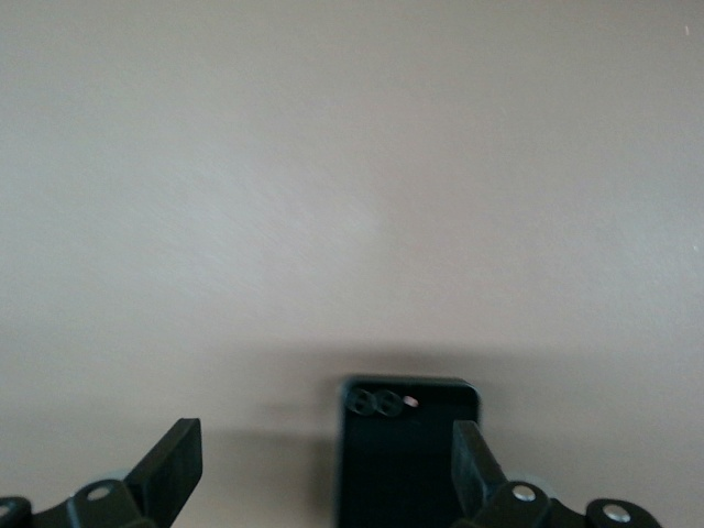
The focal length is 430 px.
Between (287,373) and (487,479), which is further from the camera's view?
(287,373)

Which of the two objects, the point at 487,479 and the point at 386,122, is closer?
the point at 487,479

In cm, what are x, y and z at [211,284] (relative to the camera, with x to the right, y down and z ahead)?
(-7.7, 0.8, 22.7)

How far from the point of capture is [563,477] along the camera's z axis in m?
0.23

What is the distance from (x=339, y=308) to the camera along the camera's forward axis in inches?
9.07

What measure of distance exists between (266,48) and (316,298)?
0.14m

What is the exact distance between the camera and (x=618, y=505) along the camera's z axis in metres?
0.10

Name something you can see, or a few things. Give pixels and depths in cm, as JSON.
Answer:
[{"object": "small black phone", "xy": [398, 446], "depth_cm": 20.0}]

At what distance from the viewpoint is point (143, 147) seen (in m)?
0.23

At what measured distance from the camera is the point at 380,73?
238 millimetres

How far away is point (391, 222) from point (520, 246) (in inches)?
2.88

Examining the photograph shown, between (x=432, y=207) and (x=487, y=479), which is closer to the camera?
(x=487, y=479)

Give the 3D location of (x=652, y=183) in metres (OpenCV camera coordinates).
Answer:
(0.169, -0.049, 0.240)

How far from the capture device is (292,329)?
0.750 ft

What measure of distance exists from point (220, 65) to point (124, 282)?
0.421ft

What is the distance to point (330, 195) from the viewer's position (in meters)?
0.23

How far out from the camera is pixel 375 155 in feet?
0.77

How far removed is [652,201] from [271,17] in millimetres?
239
